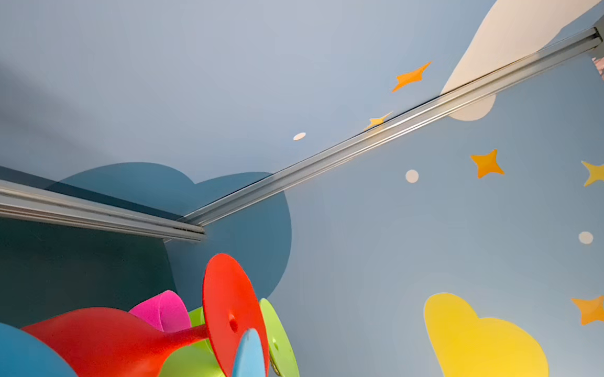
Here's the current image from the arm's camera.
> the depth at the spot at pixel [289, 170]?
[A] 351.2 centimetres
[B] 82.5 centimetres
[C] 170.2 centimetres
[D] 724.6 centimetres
B
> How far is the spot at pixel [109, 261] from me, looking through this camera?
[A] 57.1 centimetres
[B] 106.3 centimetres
A
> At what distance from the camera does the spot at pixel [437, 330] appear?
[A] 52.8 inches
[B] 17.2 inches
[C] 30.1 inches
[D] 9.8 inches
C
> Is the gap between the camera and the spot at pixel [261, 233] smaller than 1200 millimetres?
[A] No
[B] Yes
B
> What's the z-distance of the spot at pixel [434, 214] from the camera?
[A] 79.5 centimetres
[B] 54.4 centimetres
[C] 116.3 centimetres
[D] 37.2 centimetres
A
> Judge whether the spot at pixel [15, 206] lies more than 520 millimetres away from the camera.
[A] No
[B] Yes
A
